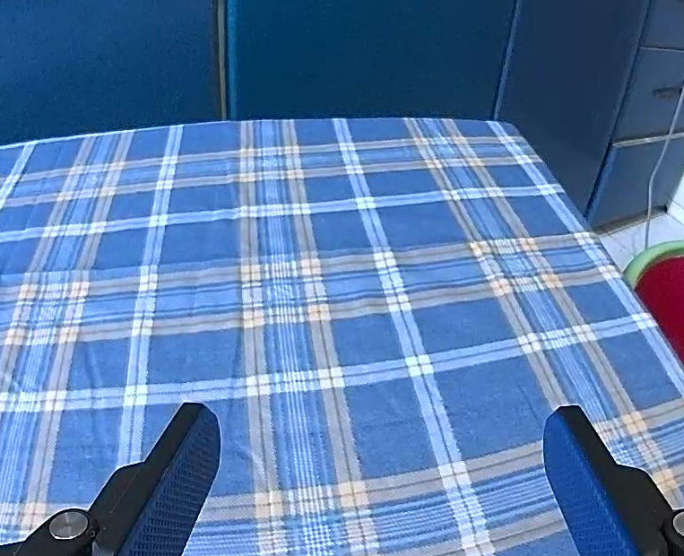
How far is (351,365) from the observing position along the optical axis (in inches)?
11.54

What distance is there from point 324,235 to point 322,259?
0.03 meters

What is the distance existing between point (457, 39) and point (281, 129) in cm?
43.4

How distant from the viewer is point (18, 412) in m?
0.26

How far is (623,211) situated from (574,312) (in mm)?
1172

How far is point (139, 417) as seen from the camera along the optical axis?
0.26 meters

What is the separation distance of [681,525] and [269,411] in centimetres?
22.1

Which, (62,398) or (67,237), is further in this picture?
(67,237)

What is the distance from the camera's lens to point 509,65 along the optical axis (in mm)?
854

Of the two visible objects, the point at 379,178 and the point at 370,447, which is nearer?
the point at 370,447

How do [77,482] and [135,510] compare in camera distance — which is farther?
[77,482]

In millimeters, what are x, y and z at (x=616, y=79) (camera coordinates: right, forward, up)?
(565, 995, 414)

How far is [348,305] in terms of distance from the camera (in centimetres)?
32.7

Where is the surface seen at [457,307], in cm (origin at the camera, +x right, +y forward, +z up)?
(6.9, 32.7, -1.8)

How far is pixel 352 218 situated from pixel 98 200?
201 mm

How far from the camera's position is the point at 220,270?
1.131 ft

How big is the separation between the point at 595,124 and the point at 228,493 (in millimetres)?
1095

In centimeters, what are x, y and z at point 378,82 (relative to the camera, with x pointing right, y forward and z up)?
(5.1, 77.1, 28.4)

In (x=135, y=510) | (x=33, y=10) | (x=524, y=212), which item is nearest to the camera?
(x=135, y=510)

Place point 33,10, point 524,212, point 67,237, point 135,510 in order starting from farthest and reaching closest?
point 33,10 → point 524,212 → point 67,237 → point 135,510

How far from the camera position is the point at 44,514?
0.22 meters

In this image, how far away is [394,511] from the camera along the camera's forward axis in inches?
9.02

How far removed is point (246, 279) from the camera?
0.34 m
